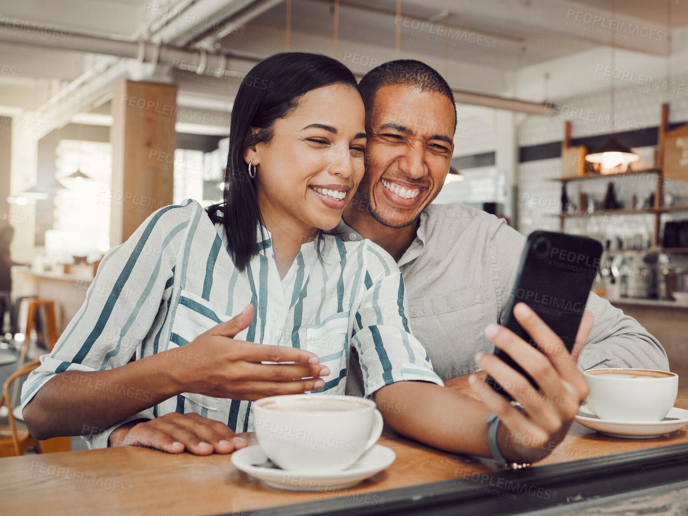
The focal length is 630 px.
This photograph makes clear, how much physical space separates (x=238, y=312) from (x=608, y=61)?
7.41m

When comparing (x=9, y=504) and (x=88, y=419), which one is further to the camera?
(x=88, y=419)

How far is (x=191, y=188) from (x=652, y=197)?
8.14 metres

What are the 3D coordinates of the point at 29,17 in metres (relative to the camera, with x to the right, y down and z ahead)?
(-3.04, -2.33, 6.18)

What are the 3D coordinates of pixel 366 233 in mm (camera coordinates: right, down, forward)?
(56, -60, 1545)

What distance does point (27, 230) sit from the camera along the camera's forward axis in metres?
11.3

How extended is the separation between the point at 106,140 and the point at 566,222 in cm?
782

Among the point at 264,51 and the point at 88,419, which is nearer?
the point at 88,419

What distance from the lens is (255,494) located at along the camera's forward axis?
0.64 metres

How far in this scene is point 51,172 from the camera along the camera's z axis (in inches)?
421

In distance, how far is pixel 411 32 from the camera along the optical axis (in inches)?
269

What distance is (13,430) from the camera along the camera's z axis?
2.67m

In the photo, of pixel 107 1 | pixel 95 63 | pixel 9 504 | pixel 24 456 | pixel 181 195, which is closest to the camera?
pixel 9 504

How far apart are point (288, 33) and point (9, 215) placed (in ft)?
24.9

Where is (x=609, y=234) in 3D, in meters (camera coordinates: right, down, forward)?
(3.20, -0.28, 7.59)

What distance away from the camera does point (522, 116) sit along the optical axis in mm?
8575

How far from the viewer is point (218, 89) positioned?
8.57 m

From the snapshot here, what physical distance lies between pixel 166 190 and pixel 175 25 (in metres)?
1.51

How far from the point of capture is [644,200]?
7053 millimetres

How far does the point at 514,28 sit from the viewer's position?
6.75m

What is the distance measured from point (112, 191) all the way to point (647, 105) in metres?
5.92

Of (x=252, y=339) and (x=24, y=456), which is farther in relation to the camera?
(x=252, y=339)

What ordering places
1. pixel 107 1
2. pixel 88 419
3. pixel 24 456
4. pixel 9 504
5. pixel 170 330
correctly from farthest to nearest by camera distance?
pixel 107 1, pixel 170 330, pixel 88 419, pixel 24 456, pixel 9 504
